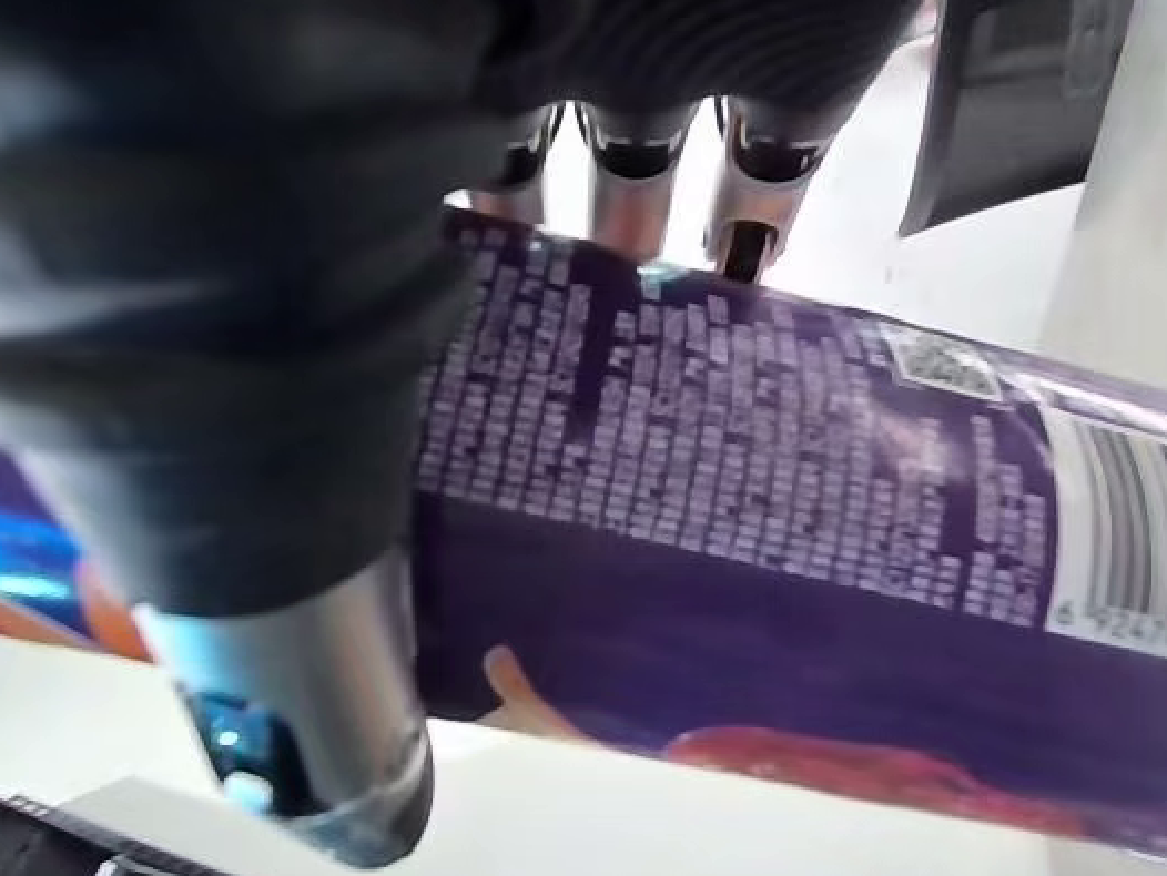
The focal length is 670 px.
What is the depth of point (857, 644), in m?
0.08
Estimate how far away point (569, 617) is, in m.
0.08
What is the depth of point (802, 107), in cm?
8.2
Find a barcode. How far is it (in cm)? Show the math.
Position in the image: (1143, 579)
Endpoints: (1140, 433), (1140, 650)
Size in the image = 650 − 433 = 217 px
Actual size ≈ 3.0 cm
Depth = focal length × actual size / size in the image = 670 × 3.0 / 217 = 9.3 cm
